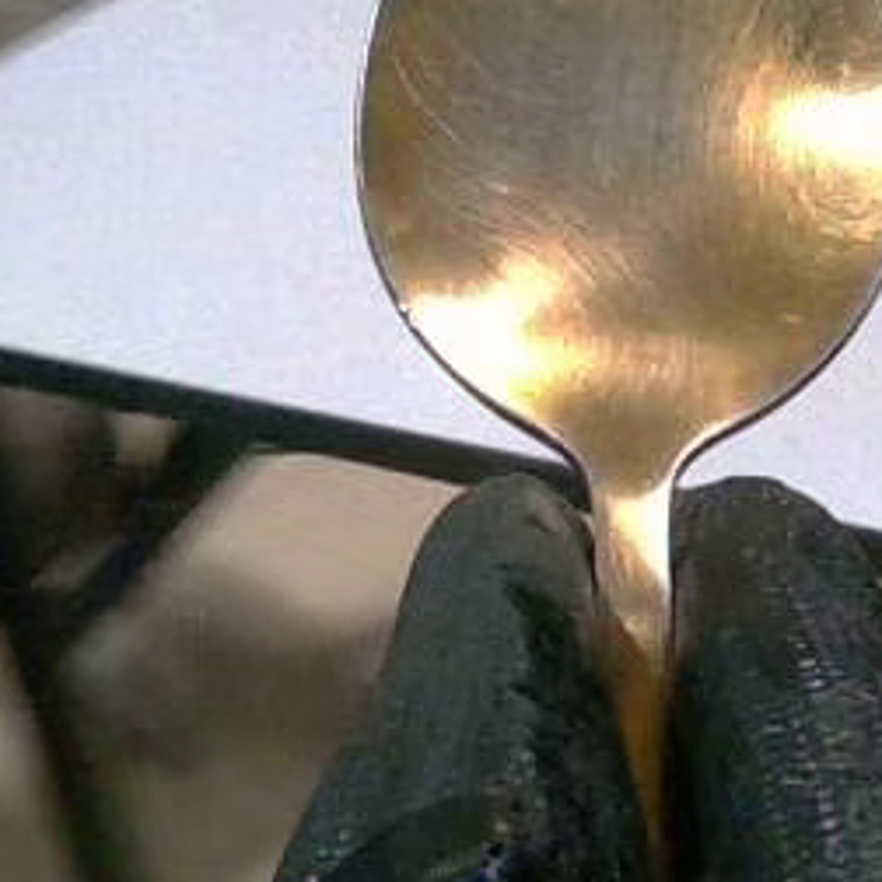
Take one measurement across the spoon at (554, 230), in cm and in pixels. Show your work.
True span ≈ 4.2 cm
Opposite edges: (358, 149), (840, 348)
Apparent span = √((840 − 358)² + (348 − 149)²) = 521 px
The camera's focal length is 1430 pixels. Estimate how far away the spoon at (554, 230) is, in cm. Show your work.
Distance = focal length × true span / apparent span = 1430 × 4.2 / 521 = 11.5 cm
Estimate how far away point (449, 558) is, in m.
0.088
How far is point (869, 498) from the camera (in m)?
0.332
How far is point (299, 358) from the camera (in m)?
0.403
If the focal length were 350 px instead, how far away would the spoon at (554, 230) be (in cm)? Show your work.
Distance = focal length × true span / apparent span = 350 × 4.2 / 521 = 2.8 cm
